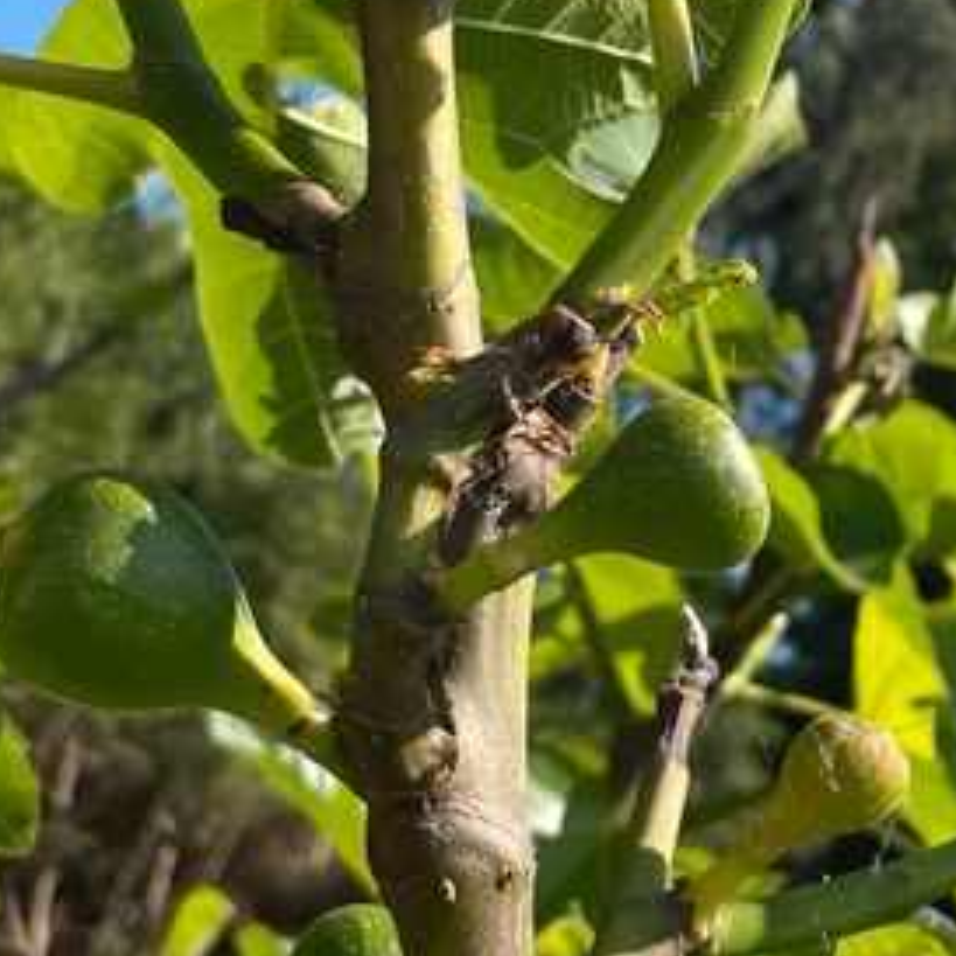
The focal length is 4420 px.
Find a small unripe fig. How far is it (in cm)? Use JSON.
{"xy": [134, 607], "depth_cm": 57.1}
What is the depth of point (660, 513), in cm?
56.9
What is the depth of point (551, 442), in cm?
57.3
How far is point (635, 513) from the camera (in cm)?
56.7
